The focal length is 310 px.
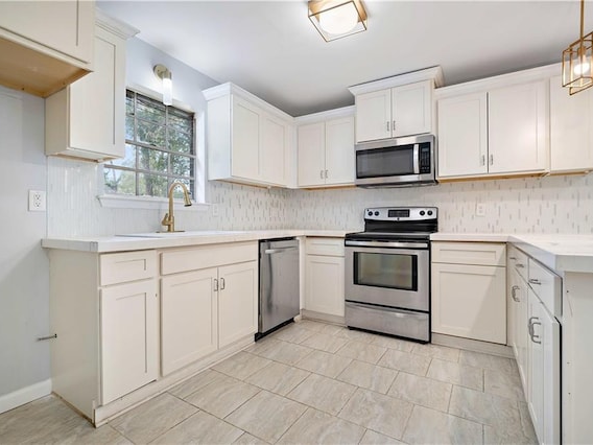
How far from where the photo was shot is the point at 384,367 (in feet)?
7.16

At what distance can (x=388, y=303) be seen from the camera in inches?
108

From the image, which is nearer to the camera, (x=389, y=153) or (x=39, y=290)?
(x=39, y=290)

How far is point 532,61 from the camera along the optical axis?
8.79 feet

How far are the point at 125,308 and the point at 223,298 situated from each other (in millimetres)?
744

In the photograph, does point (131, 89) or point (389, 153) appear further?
point (389, 153)

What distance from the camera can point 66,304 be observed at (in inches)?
69.0

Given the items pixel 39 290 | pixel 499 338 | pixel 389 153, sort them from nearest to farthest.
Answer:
1. pixel 39 290
2. pixel 499 338
3. pixel 389 153

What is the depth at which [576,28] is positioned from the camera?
223 centimetres

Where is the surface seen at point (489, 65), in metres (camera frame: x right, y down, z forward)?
(1.75, -1.43, 2.76)

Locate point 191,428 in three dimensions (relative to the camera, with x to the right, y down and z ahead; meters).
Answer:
(-0.52, 1.03, 1.54)

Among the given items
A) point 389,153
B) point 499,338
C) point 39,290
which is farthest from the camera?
point 389,153

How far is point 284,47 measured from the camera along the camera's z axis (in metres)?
2.51

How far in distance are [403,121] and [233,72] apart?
169 centimetres

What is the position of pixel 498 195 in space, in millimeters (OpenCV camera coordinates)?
(1930, -255, 2905)

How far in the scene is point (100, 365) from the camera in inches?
60.5

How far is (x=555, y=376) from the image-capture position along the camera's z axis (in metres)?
1.01

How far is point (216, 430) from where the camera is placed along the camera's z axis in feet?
4.98

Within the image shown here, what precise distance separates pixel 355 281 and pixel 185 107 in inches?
89.0

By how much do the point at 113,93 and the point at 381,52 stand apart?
81.4 inches

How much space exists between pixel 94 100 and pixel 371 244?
233cm

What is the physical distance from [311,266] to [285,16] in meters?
2.20

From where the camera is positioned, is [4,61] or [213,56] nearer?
[4,61]
